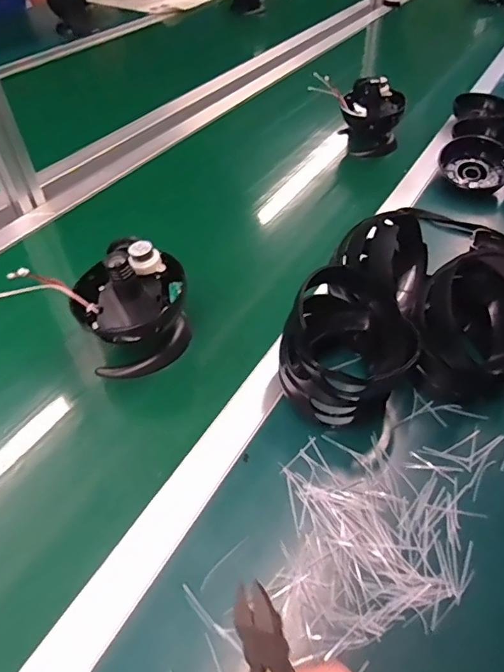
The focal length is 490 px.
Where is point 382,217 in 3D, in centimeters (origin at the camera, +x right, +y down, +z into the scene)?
(14.6, -13.1, 52.1)

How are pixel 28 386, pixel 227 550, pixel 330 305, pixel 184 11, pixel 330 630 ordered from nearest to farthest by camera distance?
pixel 330 630 < pixel 227 550 < pixel 330 305 < pixel 28 386 < pixel 184 11

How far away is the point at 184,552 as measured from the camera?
0.410 meters

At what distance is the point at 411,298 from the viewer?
1.737 feet

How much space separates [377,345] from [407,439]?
0.314 ft

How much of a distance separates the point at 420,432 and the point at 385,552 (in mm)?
123

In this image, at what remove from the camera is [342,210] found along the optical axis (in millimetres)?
980

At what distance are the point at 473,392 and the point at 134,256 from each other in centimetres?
37.4

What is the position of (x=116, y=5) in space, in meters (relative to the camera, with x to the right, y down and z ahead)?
(-0.478, -1.176, 1.699)

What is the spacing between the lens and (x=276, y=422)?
47.8 centimetres

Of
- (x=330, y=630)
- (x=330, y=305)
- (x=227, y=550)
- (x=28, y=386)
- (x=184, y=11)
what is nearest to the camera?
(x=330, y=630)

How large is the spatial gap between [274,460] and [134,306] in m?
0.218

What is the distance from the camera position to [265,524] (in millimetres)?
424

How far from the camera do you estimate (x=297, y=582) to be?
1.273 feet

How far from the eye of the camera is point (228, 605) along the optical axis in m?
0.385

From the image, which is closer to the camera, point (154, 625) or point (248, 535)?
point (154, 625)

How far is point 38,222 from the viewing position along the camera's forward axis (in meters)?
0.759

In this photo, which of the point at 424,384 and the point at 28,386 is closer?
the point at 424,384

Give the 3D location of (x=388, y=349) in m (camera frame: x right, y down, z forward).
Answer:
(0.136, 0.013, 0.472)

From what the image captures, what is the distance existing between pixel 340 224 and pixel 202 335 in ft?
1.510

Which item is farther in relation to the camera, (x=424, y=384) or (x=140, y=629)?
(x=424, y=384)

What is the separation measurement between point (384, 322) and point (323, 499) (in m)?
0.173

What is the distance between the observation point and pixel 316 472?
0.449m
